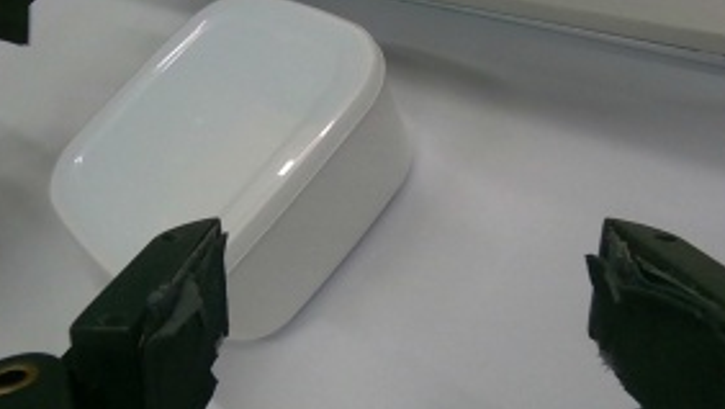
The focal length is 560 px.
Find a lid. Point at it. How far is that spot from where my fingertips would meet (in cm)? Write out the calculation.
Where the fingertips would meet: pixel (405, 256), depth ≈ 11.2 cm
Lid: pixel (204, 145), depth ≈ 20.3 cm
Forward = object depth - fingertip depth = 20.3 - 11.2 = 9.1 cm
Right of the fingertips ≈ -6.6 cm
Down from the fingertips ≈ -3.5 cm
Distance = sqrt(forward^2 + right^2 + down^2) = sqrt(9.1^2 + (-6.6)^2 + (-3.5)^2) = 11.8 cm
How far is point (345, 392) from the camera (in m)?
0.205
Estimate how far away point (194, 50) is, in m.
0.235
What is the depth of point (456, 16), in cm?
28.1
